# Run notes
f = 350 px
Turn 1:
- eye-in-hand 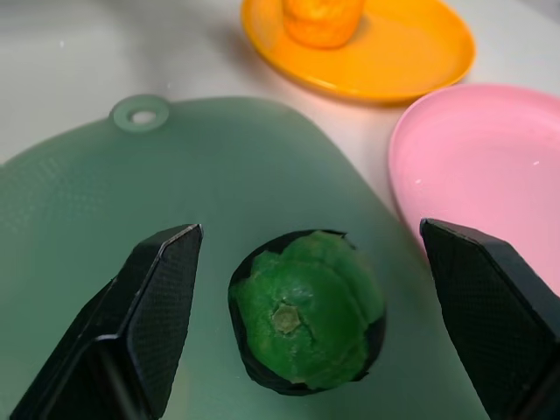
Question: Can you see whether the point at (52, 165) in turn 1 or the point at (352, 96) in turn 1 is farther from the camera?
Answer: the point at (352, 96) in turn 1

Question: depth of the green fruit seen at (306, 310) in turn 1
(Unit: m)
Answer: 0.112 m

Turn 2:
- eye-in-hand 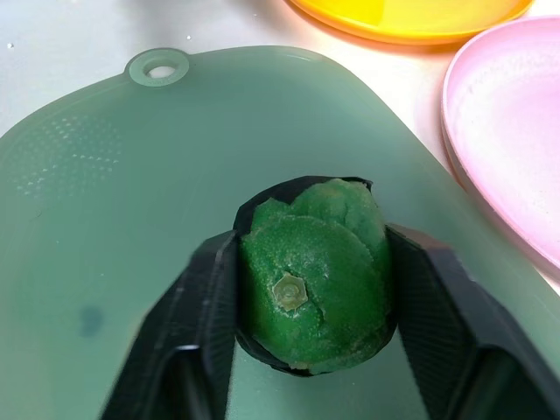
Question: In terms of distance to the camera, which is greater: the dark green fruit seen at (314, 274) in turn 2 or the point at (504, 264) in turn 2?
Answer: the point at (504, 264) in turn 2

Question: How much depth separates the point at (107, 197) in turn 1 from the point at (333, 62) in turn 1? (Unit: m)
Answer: 0.095 m

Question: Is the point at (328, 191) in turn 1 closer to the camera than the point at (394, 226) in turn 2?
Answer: no

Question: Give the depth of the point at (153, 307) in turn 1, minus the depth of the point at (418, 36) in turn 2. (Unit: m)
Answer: -0.152 m

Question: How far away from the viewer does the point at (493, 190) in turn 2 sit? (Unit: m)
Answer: 0.172 m

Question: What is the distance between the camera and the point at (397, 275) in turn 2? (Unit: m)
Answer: 0.089 m

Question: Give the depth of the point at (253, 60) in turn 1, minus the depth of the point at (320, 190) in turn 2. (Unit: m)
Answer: 0.182 m

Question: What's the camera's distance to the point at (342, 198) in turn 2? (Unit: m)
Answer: 0.092 m

